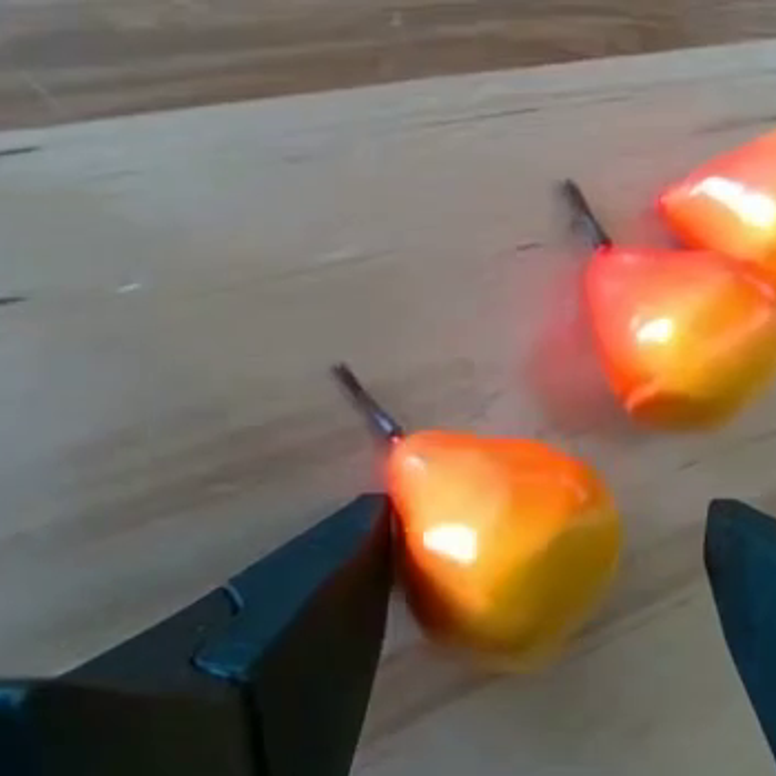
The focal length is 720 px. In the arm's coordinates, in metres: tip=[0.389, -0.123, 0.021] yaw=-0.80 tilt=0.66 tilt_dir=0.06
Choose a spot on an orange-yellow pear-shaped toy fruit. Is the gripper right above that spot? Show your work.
Orange-yellow pear-shaped toy fruit: at (770, 207)
Where the gripper would land: (548, 530)
Gap right in the picture ≈ 0.034 m
Gap up in the picture ≈ 0.052 m
Picture right, in the arm's axes = (cos(yaw), sin(yaw)) = (cos(-0.80), sin(-0.80)) = (0.697, -0.717)
Picture up, in the arm's axes = (-sin(yaw), cos(yaw)) = (0.717, 0.697)
Move = gap right * picture right + gap up * picture up = 0.034 * (0.697, -0.717) + 0.052 * (0.717, 0.697) = (0.061, 0.012) m
New position = tip + move = (0.389, -0.123) + (0.061, 0.012) = (0.450, -0.111) m
Distance to move = sqrt(0.061^2 + 0.012^2) = 0.062 m
Lined up (within 0.02 m)? 0.062 >= 0.02, so no
